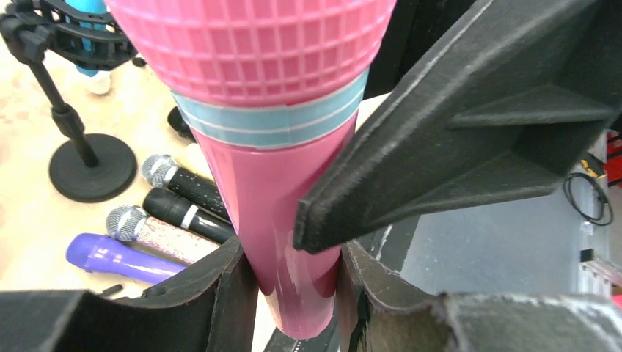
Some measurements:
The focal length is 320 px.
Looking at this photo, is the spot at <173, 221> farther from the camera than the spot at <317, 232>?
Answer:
yep
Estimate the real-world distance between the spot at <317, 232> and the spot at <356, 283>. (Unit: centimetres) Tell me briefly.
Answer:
From the spot at <317, 232> to the spot at <356, 283> it is 2.6cm.
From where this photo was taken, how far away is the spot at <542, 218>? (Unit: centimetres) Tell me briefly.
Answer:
The distance between the lens and the spot at <542, 218> is 72.3cm.
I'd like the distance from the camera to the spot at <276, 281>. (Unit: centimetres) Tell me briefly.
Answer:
In camera coordinates, the spot at <276, 281> has a depth of 8.0cm.
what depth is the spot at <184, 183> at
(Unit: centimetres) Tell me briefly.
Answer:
The range from the camera to the spot at <184, 183> is 46.7cm.
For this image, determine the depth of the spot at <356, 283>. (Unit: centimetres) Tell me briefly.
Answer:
Seen from the camera, the spot at <356, 283> lies at a depth of 8.1cm.
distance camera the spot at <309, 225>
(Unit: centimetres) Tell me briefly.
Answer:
The spot at <309, 225> has a depth from the camera of 6.3cm.
